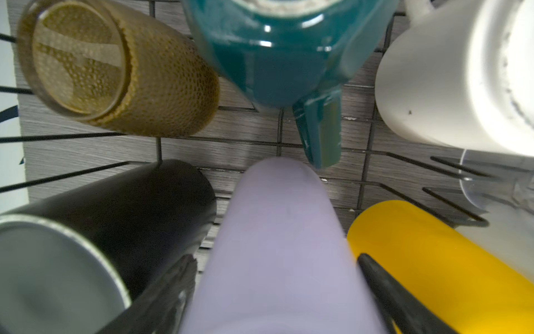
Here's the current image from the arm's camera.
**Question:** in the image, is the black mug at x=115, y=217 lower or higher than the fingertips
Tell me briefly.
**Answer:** The black mug at x=115, y=217 is higher in the image.

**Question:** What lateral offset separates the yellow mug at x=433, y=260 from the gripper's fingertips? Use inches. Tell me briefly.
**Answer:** Should be 3.4 inches to the right.

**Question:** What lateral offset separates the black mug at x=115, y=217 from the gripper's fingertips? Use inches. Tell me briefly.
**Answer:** Should be 2.8 inches to the left.

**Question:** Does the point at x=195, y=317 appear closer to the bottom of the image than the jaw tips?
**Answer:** Yes.

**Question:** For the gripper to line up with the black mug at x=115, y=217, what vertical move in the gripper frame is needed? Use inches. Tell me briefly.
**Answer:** Looks like 1.1 inches up.

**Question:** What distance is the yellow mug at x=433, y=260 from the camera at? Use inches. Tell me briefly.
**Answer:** Close to 4.0 inches.

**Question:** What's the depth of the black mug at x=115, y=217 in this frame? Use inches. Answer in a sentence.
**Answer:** It's roughly 3.3 inches from the lens.

